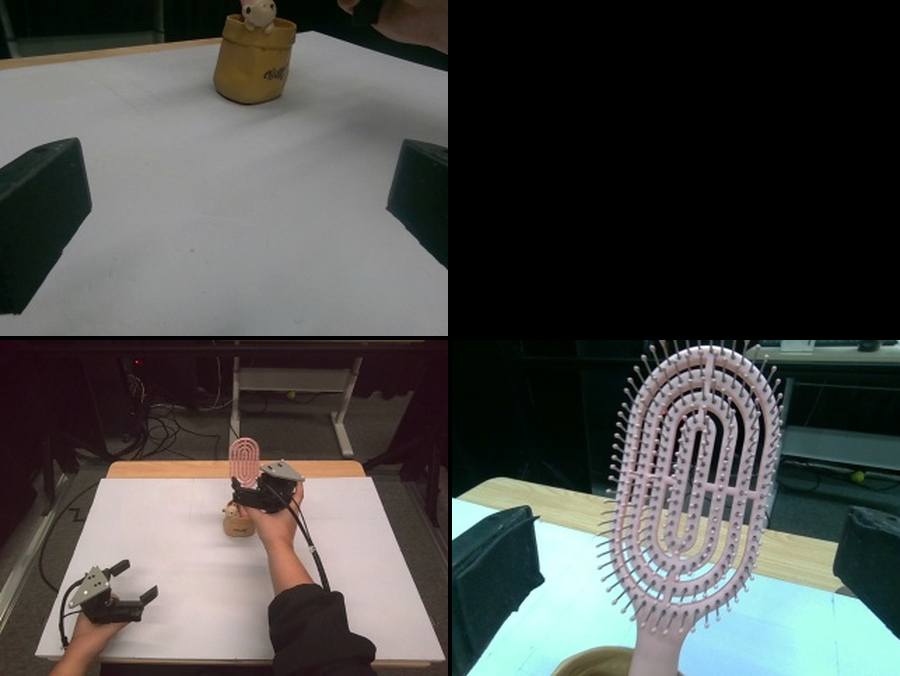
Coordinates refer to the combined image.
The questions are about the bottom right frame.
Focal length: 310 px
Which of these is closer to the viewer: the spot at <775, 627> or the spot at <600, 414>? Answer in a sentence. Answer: Checking the spot at <775, 627> against the spot at <600, 414>, the one with less depth is the spot at <775, 627>.
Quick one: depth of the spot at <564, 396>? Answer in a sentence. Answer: The spot at <564, 396> has a depth from the camera of 118.8 cm.
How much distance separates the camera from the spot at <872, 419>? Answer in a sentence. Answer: From the lens, the spot at <872, 419> is about 140.9 cm away.
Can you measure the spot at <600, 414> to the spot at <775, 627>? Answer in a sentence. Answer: The 3D distance between the spot at <600, 414> and the spot at <775, 627> comes to 120.6 cm.
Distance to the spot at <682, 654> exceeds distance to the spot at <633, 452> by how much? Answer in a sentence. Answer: The difference in camera distance, the spot at <682, 654> minus the spot at <633, 452>, is 7.6 cm.
